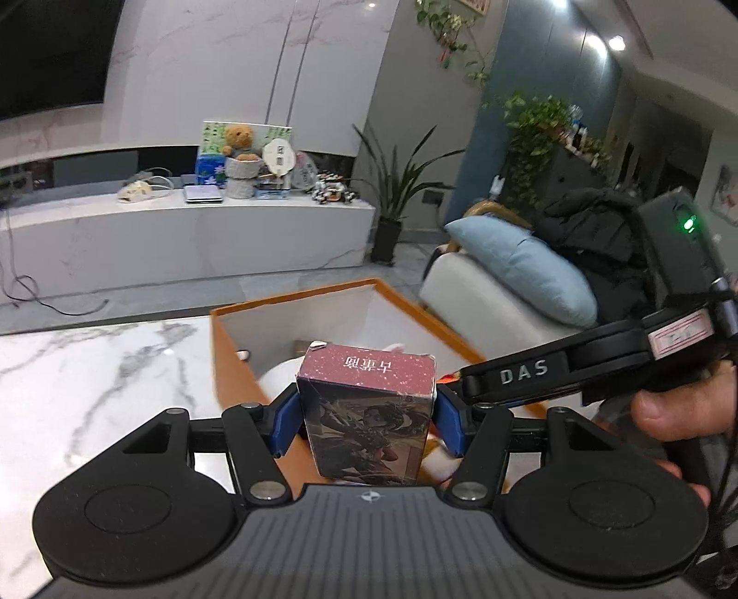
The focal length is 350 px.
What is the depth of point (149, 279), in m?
1.08
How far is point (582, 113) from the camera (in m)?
2.09
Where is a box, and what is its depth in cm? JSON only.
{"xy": [367, 402], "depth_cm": 11.9}
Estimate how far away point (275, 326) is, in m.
0.35
